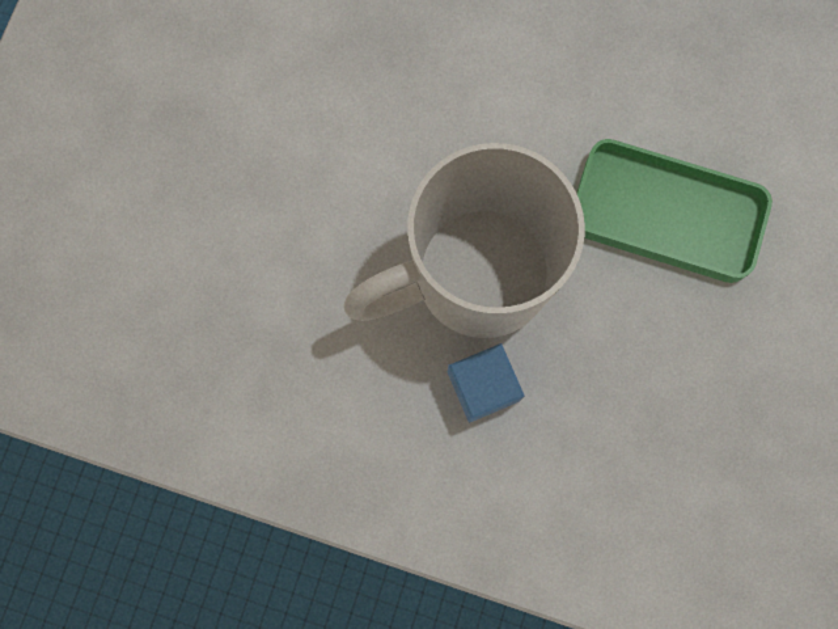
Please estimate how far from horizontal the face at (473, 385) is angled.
0°.
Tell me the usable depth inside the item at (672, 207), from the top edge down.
10 mm.
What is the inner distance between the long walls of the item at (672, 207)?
49 mm.
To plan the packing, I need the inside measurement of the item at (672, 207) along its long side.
94 mm.
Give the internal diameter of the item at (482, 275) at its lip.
73 mm.
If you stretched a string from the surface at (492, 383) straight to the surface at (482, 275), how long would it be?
66 mm.
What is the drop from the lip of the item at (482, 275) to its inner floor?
82 mm.
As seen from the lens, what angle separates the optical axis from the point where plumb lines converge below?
11°.
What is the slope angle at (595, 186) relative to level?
0°.
